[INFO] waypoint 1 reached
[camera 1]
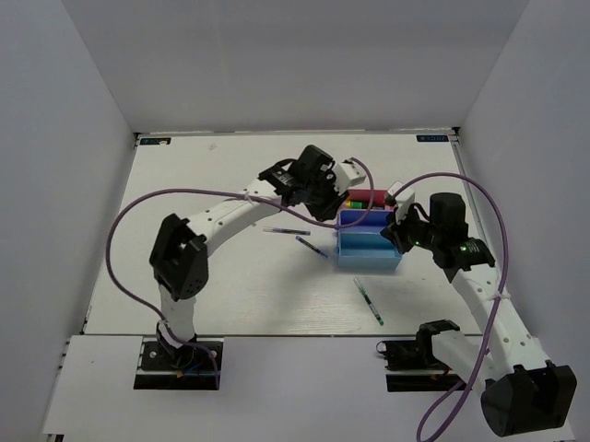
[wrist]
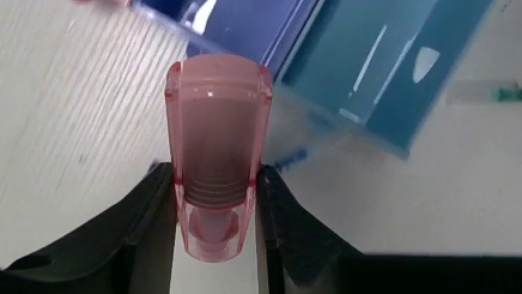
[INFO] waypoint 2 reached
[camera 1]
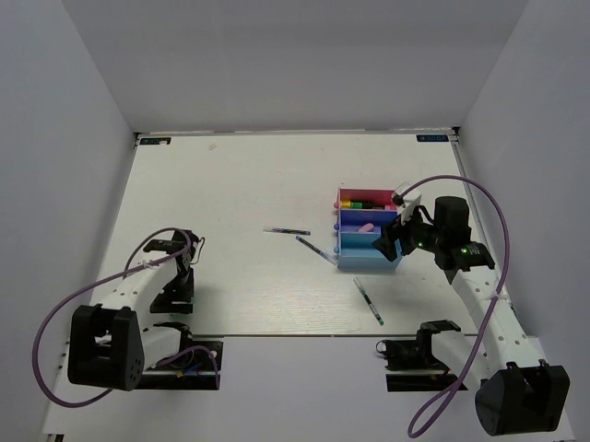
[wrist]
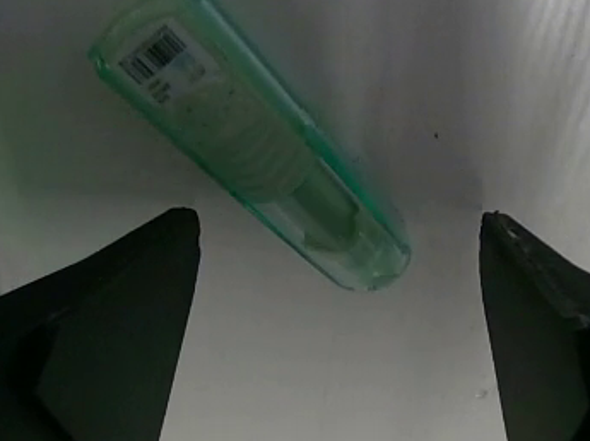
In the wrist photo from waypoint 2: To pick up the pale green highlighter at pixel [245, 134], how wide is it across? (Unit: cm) 2.4
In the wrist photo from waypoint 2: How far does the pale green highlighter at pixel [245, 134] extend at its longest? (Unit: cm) 8.3
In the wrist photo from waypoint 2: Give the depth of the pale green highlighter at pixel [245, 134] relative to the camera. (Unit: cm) 13.8
